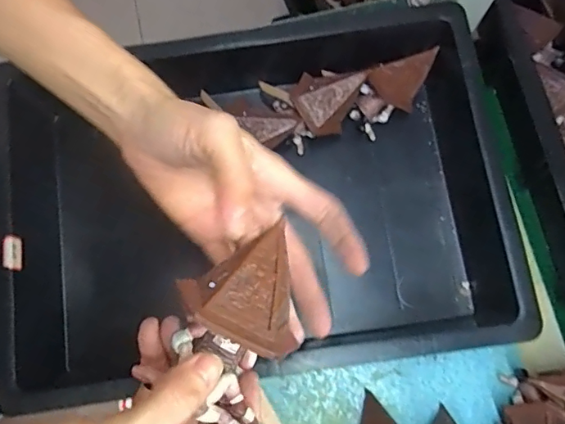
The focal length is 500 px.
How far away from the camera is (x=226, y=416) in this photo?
23.6cm

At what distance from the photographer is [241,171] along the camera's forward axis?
248 mm

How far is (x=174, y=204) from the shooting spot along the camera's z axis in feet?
0.981

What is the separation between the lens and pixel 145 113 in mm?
271

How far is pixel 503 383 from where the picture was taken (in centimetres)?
48.7

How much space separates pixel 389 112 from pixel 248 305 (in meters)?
0.340

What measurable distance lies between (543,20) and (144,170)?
473 mm

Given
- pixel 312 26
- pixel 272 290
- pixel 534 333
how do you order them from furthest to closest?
pixel 312 26
pixel 534 333
pixel 272 290

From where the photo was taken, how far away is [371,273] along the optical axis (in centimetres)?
51.5

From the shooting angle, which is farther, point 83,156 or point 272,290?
point 83,156

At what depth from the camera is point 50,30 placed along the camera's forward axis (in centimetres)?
28.0

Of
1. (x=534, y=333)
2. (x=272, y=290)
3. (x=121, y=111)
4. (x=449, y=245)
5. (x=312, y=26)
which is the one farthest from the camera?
(x=449, y=245)

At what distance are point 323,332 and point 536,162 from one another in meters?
0.340

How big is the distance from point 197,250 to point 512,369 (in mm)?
340

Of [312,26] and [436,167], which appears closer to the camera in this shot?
[312,26]

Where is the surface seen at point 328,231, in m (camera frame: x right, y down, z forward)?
(0.027, 0.011, 0.294)

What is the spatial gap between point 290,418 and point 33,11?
40.4 cm

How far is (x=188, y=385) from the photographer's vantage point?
0.214 m

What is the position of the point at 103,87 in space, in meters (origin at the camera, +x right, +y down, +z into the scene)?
(-0.101, -0.071, 0.282)

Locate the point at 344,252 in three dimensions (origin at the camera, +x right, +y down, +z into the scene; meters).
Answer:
(0.036, 0.023, 0.290)

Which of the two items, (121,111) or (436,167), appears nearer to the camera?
(121,111)

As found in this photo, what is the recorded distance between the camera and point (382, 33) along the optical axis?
0.470m

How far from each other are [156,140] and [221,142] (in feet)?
0.134
